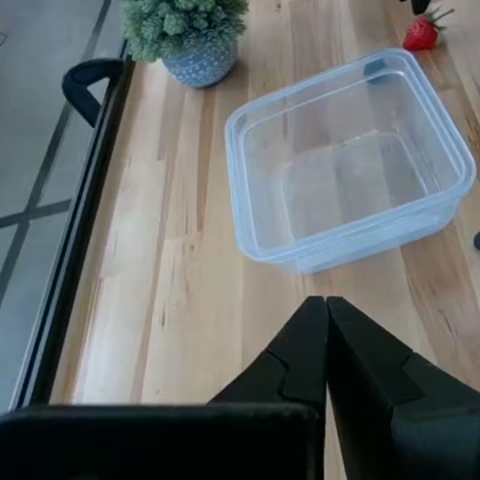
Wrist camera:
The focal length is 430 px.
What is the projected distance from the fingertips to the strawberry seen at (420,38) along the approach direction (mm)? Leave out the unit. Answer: 376
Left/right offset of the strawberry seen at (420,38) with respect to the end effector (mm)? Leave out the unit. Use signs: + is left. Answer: -116
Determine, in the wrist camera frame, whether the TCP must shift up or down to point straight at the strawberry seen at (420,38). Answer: up
